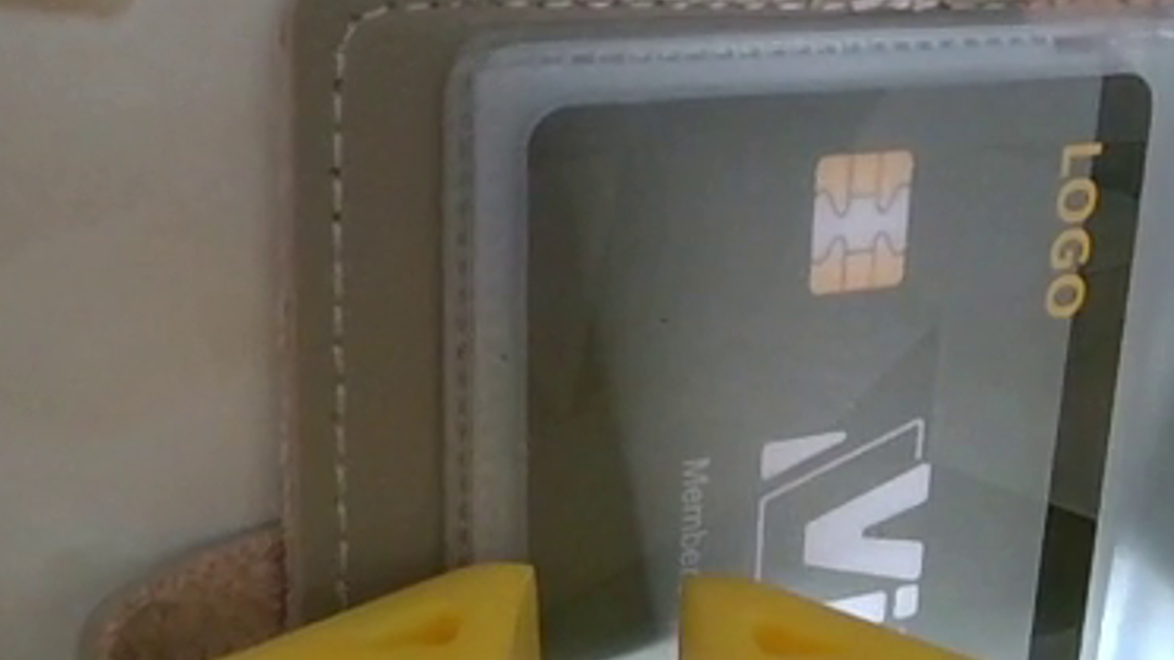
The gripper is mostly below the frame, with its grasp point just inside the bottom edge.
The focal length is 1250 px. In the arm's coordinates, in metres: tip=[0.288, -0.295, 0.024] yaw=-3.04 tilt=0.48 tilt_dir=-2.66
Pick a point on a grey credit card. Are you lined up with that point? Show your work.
Grey credit card: at (822, 371)
Going straight down, the gripper lands at: (596, 612)
Gap right in the image: about 0.019 m
Gap up in the image: about 0.017 m
Image right, in the arm's axes = (cos(yaw), sin(yaw)) = (cos(-3.04), sin(-3.04)) = (-0.995, -0.101)
Image up, in the arm's axes = (-sin(yaw), cos(yaw)) = (0.101, -0.995)
Move = gap right * image right + gap up * image up = 0.019 * (-0.995, -0.101) + 0.017 * (0.101, -0.995) = (-0.017, -0.019) m
Goal = tip + move = (0.288, -0.295) + (-0.017, -0.019) = (0.271, -0.314) m
Distance to move = sqrt((-0.017)^2 + (-0.019)^2) = 0.025 m
Lined up (within 0.02 m)? 0.025 >= 0.02, so no
